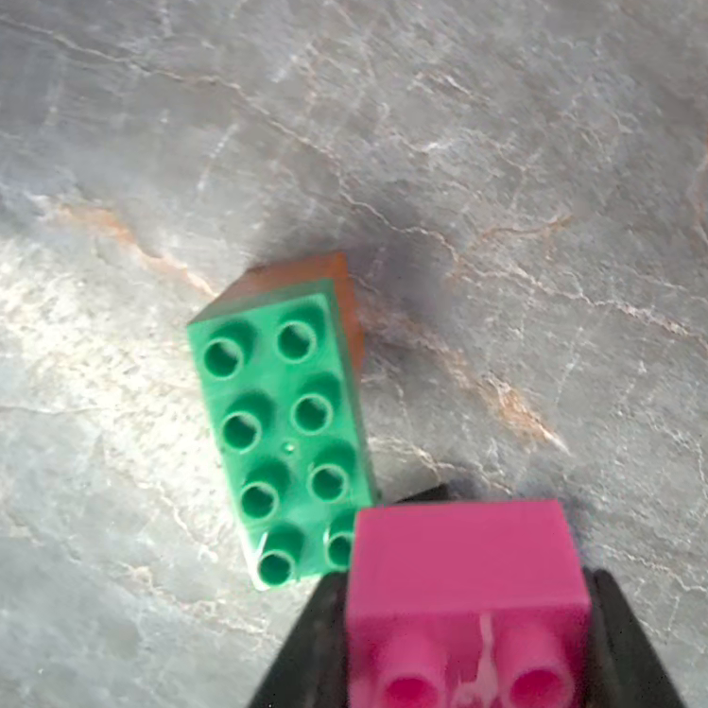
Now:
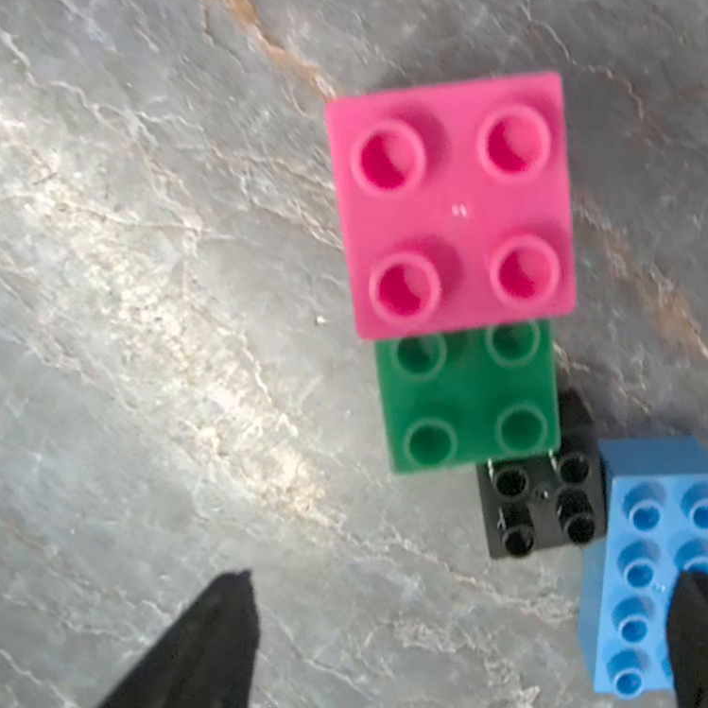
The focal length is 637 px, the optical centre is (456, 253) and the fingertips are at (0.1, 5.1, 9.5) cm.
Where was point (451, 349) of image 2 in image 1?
[282, 496]
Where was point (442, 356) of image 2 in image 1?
[276, 502]
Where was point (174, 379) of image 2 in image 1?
[108, 531]
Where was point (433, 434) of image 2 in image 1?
[276, 561]
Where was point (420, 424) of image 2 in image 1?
[265, 555]
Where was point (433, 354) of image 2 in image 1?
[269, 501]
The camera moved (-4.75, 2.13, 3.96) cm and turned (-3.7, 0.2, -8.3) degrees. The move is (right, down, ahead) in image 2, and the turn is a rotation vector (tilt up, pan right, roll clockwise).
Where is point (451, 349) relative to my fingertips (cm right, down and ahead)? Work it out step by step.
Same point in image 1: (282, 496)
Lens distortion: small
Without the rotation = (282, 496) rotated by (3.7, -0.2, 8.3) degrees = (254, 423)
Parallax in x = 254 - 451 = -197 px
Pixels from centre = 254 - 456 = -202 px
Depth = (focal length · move right - pixels from centre · move ahead) / parallax = (637 · (-4.75) - (-202) · 3.96) / (-197) = (-3025.75 - (-799.92)) / (-197) = -2225.83 / (-197) = 11.3 cm
Right of the camera = (x - centre x) · depth / focal length = (451 - 456) · 11.3 / 637 = -0.1 cm
Down from the camera = (y - centre y) · depth / focal length = (349 - 253) · 11.3 / 637 = 1.7 cm
From the fingertips = (right, down, depth) - fingertips = (-0.1, 1.7, 11.3) - (0.1, 5.1, 9.5) = (-0.2, -3.4, 1.8) cm
Between the fingers? no
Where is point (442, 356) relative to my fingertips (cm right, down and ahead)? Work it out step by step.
Same point in image 1: (276, 502)
Lens distortion: small
Without the rotation = (276, 502) rotated by (3.7, -0.2, 8.3) degrees = (247, 428)
Parallax in x = 247 - 442 = -195 px
Pixels from centre = 247 - 456 = -209 px
Depth = (focal length · move right - pixels from centre · move ahead) / parallax = (637 · (-4.75) - (-209) · 3.96) / (-195) = (-3025.75 - (-827.64)) / (-195) = -2198.11 / (-195) = 11.3 cm
Right of the camera = (x - centre x) · depth / focal length = (442 - 456) · 11.3 / 637 = -0.2 cm
Down from the camera = (y - centre y) · depth / focal length = (356 - 253) · 11.3 / 637 = 1.8 cm
From the fingertips = (right, down, depth) - fingertips = (-0.2, 1.8, 11.3) - (0.1, 5.1, 9.5) = (-0.3, -3.3, 1.8) cm
Between the fingers? no
